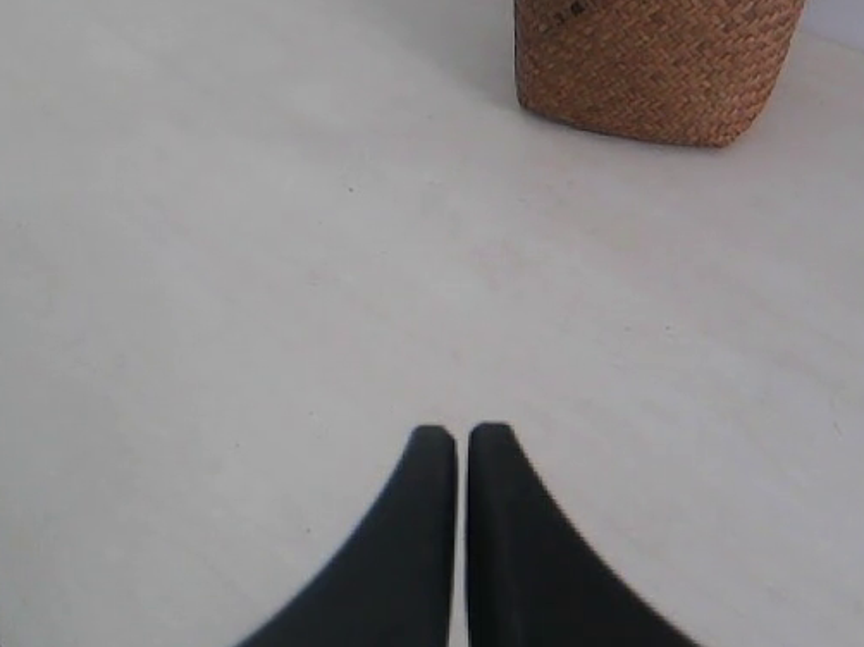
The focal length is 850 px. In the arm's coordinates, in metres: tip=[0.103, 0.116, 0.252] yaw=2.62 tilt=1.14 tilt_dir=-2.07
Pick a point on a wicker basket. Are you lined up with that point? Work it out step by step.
Wicker basket: pixel (663, 0)
Where the gripper would land if it went straight down: below the image
Error right in the image ≈ 0.110 m
Error up in the image ≈ 0.389 m
Image right, in the arm's axes = (cos(yaw), sin(yaw)) = (cos(2.62), sin(2.62)) = (-0.867, 0.498)
Image up, in the arm's axes = (-sin(yaw), cos(yaw)) = (-0.498, -0.867)
Move = error right × image right + error up × image up = 0.110 × (-0.867, 0.498) + 0.389 × (-0.498, -0.867) = (-0.289, -0.282) m
Target = tip + move = (0.103, 0.116) + (-0.289, -0.282) = (-0.186, -0.166) m
Distance to move = √((-0.289)² + (-0.282)²) = 0.404 m
Lined up (within 0.02 m)? 0.404 ≥ 0.02, so no
